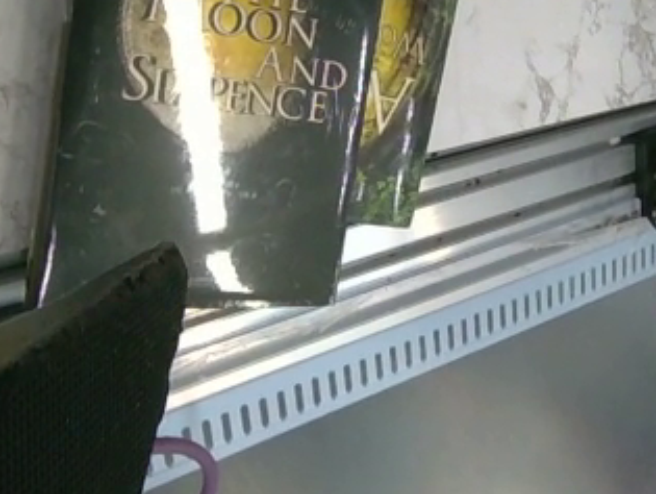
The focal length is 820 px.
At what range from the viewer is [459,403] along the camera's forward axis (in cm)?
54.7

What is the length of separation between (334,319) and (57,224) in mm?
175

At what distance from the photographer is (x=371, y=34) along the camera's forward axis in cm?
41.3

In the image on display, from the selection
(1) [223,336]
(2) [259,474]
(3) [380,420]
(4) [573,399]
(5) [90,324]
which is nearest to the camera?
(5) [90,324]

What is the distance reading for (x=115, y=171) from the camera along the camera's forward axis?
0.37 meters

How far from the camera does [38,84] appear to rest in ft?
1.24

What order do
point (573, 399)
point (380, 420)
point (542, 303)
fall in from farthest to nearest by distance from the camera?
point (573, 399) → point (542, 303) → point (380, 420)

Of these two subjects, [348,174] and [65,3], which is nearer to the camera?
[65,3]

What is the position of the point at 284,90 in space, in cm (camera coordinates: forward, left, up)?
(39.8, 2.1, 7.6)

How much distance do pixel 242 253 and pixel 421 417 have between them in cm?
19.2

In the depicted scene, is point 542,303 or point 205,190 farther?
point 542,303

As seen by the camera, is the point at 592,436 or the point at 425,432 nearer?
the point at 425,432

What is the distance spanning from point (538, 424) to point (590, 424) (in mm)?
58

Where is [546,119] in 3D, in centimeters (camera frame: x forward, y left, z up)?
(52.9, -14.6, 8.5)

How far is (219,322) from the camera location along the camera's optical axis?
0.45 meters

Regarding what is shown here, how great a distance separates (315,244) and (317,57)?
96 millimetres

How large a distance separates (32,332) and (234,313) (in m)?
0.34

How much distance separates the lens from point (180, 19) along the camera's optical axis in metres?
0.37

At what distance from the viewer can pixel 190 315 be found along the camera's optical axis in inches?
17.30

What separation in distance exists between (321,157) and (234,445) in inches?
6.67

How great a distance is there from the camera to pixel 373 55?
41.9 centimetres

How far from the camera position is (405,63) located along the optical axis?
1.469 ft

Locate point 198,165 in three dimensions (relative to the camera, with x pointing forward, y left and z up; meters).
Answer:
(0.389, 0.059, 0.038)
